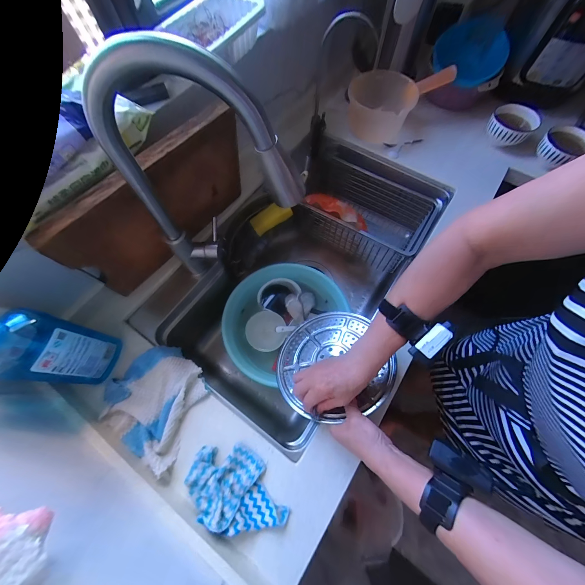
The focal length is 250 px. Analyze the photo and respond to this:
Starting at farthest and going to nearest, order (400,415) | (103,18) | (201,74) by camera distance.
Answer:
(400,415)
(103,18)
(201,74)

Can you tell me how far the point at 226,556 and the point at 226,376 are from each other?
353 millimetres

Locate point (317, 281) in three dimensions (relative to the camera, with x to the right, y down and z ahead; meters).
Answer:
(0.072, -0.031, 0.710)

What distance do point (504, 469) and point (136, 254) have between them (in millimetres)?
800

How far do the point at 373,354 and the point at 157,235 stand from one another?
449 millimetres

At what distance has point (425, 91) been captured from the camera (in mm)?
699

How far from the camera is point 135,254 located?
18.61 inches

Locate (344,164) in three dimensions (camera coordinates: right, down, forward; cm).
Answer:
(16.1, -39.3, 76.7)

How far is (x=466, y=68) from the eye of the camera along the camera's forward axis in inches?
33.10

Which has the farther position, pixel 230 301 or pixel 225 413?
pixel 230 301

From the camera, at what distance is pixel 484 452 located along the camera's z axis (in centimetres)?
50.8

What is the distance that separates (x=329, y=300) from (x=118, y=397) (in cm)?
53.0

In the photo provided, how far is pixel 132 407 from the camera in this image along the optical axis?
44.6 centimetres

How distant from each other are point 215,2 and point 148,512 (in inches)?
35.85

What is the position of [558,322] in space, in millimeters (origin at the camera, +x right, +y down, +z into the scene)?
(252, 28, 236)

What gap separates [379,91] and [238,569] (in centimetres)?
105.6

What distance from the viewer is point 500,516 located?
11.17 inches

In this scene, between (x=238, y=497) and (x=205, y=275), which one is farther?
(x=205, y=275)

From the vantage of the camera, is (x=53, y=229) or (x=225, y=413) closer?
(x=53, y=229)

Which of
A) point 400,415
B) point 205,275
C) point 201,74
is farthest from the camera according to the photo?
point 400,415

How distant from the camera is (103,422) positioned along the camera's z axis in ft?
1.458

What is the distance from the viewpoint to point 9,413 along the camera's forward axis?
0.358 m

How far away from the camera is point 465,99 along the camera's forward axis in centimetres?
75.6
